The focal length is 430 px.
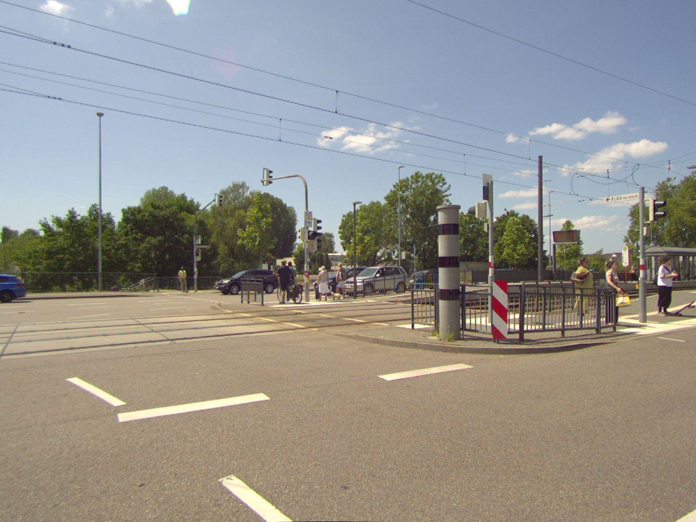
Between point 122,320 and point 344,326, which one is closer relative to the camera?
point 344,326

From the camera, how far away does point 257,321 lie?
10.5m

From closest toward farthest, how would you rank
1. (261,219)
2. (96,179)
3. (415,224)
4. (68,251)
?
(96,179), (261,219), (68,251), (415,224)

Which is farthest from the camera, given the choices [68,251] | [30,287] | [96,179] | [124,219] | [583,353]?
[124,219]

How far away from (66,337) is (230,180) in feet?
196

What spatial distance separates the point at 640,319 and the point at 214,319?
36.3 feet

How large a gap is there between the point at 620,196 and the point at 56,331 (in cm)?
1447

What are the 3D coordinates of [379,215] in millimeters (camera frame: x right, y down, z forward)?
(5080, -6982, 69099)

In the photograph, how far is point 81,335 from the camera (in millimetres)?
8186

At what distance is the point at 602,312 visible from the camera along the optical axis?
10003mm

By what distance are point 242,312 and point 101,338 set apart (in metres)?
4.89

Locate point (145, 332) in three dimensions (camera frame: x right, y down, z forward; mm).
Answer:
(-4104, 1402, 8514)

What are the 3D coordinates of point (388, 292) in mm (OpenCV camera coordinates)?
(1959, 1495, 21228)

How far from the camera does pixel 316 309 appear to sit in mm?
13493

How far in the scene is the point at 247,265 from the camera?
61777 mm

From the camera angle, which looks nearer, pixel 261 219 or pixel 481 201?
pixel 481 201

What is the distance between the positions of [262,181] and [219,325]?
46.3ft

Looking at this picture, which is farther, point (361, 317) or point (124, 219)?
point (124, 219)

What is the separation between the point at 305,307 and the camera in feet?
45.7

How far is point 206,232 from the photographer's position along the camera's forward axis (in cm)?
6361

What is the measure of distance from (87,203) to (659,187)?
95458mm

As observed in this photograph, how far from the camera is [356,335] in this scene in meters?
8.30

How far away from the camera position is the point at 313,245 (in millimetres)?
18469
